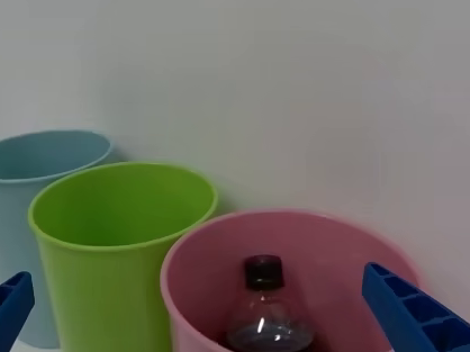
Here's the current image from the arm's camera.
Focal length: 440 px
<question>the move from the black cap located at column 259, row 272 to the bottle located at column 261, row 323 in camera left/right, up/down, forward/back?</question>
<answer>right 0.1cm, down 3.7cm and back 0.8cm</answer>
<question>In the robot's view, is the black cap located at column 259, row 272 wider than 4.7cm? Answer yes or no.</question>
<answer>no</answer>
